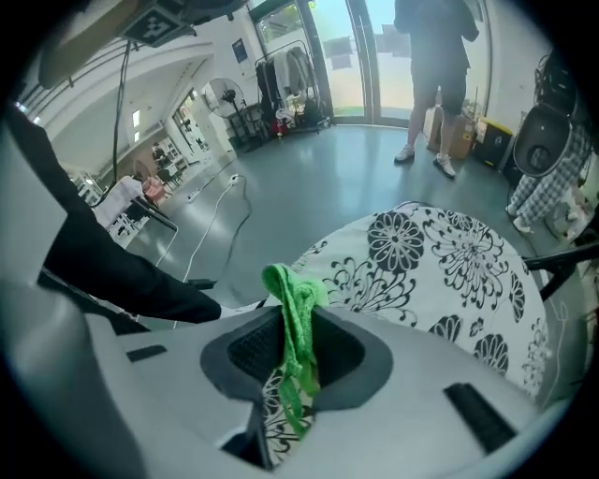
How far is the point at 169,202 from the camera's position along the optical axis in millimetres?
1882

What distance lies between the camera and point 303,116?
1.880 m

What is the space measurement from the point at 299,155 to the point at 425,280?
1676mm

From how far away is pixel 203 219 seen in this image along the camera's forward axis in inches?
45.31

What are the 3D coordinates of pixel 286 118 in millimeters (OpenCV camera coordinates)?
(-222, -2038, 1977)

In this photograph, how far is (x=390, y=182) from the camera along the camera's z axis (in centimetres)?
87.1

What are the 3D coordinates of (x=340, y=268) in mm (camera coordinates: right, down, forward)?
(48, 37, 163)

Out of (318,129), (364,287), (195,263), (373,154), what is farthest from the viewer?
(318,129)

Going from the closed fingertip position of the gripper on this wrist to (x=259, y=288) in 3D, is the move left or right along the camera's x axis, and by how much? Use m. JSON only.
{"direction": "left", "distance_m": 0.184}

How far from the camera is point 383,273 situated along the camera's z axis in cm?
14.8

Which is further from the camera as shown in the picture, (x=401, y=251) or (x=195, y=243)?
(x=195, y=243)

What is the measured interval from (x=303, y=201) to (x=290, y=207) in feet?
0.320

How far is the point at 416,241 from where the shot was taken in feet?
0.507

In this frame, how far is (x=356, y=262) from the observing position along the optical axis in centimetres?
16.2

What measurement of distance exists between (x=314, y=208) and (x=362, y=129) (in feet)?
6.258

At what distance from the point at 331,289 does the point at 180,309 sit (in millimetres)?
435

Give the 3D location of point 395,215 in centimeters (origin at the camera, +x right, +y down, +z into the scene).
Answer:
(13.9, -3.2, 18.1)

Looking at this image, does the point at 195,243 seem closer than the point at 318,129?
Yes

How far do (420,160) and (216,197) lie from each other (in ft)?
6.793

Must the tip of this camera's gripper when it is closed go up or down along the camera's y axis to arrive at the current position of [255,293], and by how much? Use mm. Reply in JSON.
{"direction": "down", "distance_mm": 211}

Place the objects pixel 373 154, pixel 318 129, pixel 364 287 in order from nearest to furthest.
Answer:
pixel 364 287
pixel 373 154
pixel 318 129

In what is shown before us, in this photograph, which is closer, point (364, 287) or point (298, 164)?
point (364, 287)

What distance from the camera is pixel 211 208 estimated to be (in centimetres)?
124.1

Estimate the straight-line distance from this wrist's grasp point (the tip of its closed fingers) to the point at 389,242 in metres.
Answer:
0.145

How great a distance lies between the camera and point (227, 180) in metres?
1.574

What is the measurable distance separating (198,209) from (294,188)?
1.080m

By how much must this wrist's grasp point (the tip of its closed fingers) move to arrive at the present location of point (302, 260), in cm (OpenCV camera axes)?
(1.1, -2.3, 7.5)
